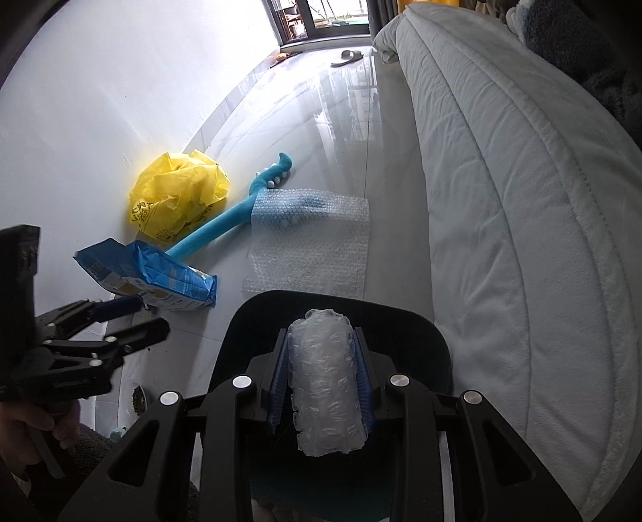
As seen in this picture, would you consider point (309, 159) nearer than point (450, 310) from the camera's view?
No

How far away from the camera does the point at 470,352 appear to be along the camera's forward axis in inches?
6.18

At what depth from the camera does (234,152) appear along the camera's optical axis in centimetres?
84.5

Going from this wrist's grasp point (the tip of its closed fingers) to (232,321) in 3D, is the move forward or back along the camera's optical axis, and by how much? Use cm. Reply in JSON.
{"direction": "forward", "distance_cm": 11.1}

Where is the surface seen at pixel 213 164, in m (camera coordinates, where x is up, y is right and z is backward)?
(0.367, -0.371, -0.736)

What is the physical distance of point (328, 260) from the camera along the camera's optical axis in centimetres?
56.7

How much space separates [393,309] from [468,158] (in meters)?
0.160

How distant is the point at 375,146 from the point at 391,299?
1.621ft

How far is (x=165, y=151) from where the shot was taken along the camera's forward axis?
70.9 centimetres

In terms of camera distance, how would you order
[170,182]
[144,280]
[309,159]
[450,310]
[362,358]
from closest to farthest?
[362,358] → [450,310] → [144,280] → [170,182] → [309,159]

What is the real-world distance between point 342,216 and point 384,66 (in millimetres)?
1086

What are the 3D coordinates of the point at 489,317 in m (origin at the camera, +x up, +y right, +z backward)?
(-0.032, 0.117, -0.139)

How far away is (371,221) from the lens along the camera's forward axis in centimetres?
58.6

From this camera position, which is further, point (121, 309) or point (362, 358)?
point (121, 309)

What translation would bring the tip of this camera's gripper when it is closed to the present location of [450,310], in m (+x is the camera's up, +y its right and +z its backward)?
(-0.005, 0.130, -0.094)

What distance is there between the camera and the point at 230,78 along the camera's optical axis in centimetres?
94.8

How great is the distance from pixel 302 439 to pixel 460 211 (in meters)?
0.222

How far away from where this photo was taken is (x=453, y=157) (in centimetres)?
21.3

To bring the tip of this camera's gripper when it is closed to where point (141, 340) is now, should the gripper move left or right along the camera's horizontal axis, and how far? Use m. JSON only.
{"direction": "left", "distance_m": 0.120}

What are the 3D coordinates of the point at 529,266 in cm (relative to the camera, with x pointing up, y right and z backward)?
(0.2, 12.4, -10.7)

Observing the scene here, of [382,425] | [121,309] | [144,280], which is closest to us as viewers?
[382,425]

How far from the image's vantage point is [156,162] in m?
0.593

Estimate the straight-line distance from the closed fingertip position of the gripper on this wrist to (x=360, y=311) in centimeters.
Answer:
10.4

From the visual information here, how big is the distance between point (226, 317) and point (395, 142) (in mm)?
713

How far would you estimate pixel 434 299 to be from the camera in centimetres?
29.1

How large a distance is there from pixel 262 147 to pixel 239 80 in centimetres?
68.7

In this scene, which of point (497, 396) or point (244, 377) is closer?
point (244, 377)
